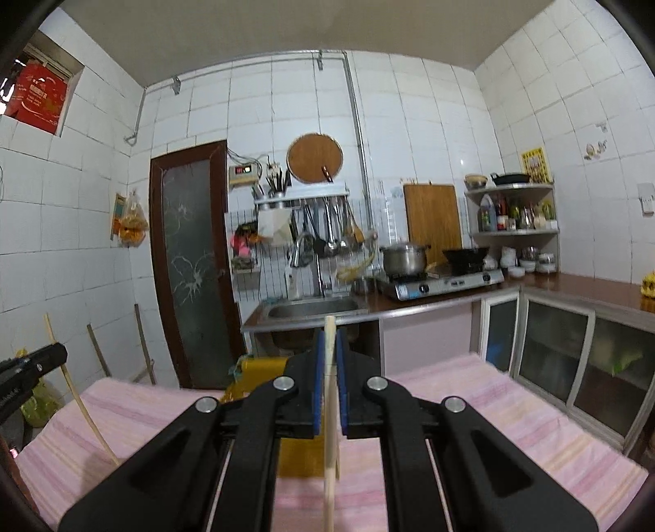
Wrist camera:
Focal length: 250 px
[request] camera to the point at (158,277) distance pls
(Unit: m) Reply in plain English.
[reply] Measured from the camera, the point at (158,277) is 1.547 metres away.
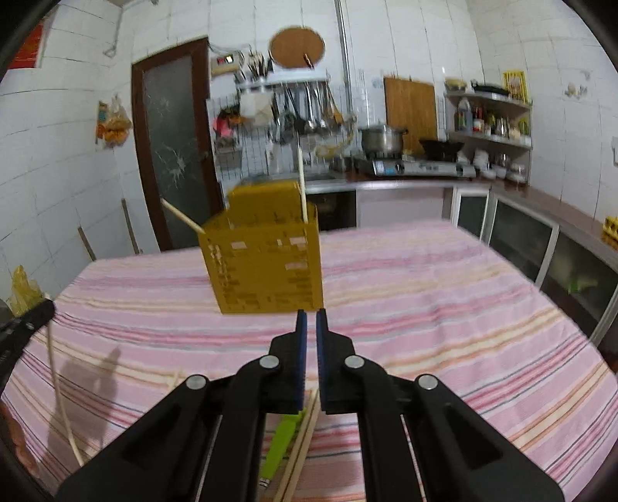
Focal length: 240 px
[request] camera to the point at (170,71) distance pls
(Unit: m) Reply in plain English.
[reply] Measured from the camera, the point at (170,71) is 1.091 metres away.
